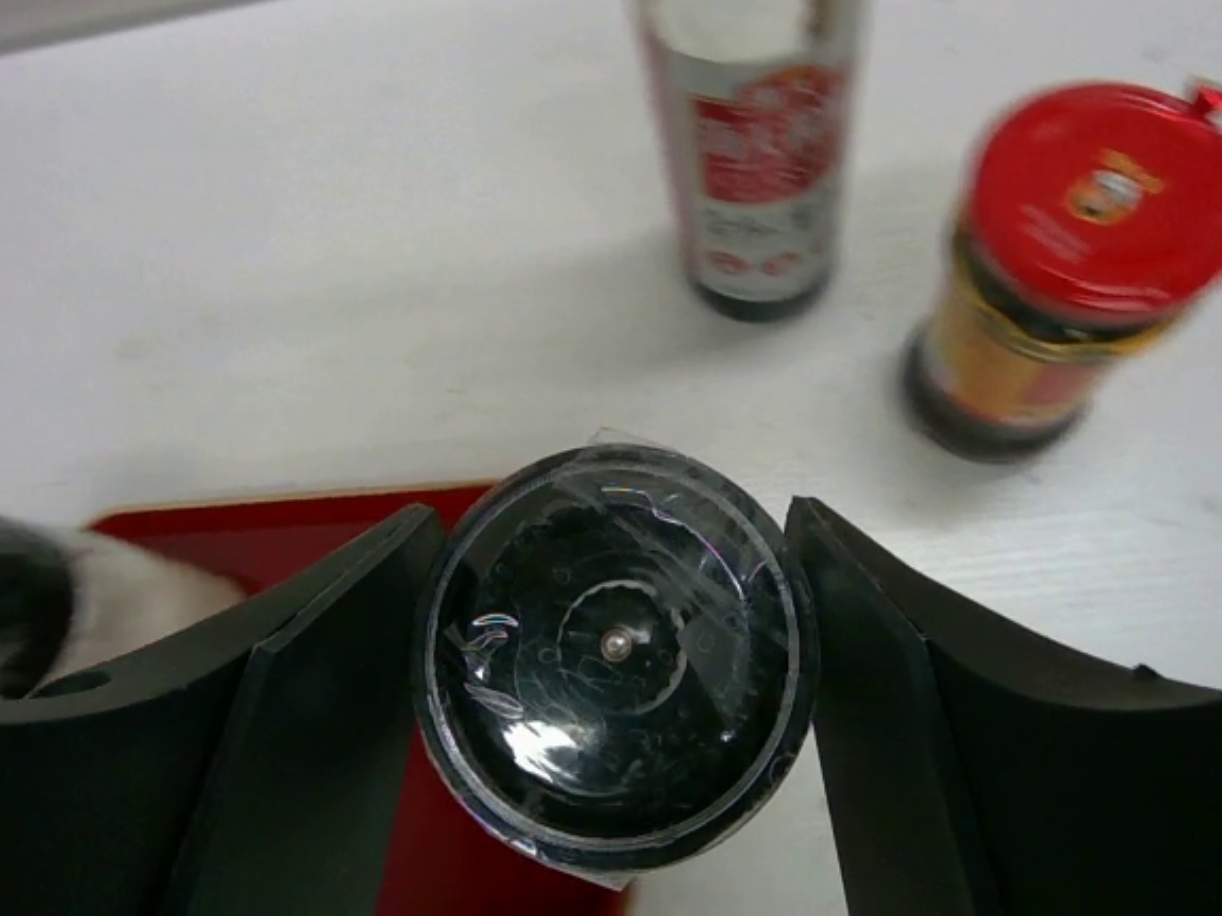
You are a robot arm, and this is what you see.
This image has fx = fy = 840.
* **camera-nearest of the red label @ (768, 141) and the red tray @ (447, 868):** the red label
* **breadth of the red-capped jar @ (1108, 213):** 6.4 centimetres
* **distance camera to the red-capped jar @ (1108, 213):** 19.8 centimetres
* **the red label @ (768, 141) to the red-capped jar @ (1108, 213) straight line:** 9.1 centimetres
